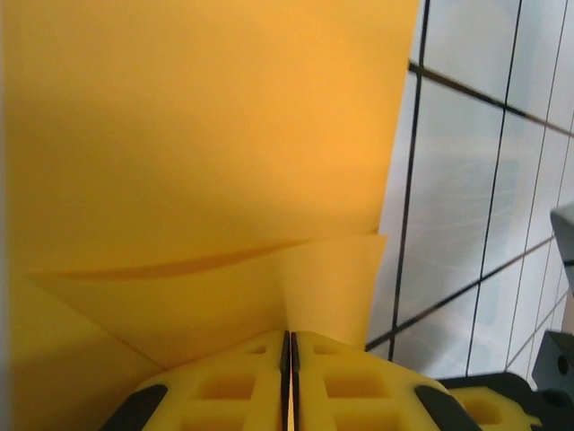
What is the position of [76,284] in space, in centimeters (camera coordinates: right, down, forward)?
(-3.5, 1.1, 6.0)

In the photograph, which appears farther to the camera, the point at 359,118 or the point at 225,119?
the point at 359,118

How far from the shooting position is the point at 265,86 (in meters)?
0.080

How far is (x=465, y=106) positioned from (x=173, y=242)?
0.477ft

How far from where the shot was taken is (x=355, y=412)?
5.8cm

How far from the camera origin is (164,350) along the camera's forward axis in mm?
73

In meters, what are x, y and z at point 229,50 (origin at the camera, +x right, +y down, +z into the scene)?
(-0.012, -0.034, 0.073)

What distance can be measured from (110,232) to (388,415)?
2.24 inches

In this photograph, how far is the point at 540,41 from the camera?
0.219 metres

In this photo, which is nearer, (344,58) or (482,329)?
(344,58)

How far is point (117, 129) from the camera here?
0.197 ft

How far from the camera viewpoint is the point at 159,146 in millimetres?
66

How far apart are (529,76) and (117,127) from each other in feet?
0.813

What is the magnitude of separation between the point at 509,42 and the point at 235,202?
0.615 ft

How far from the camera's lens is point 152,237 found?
6.8 cm

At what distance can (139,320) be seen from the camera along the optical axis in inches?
2.69

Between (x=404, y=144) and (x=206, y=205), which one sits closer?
(x=206, y=205)

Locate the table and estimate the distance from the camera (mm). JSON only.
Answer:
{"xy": [466, 225], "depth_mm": 181}
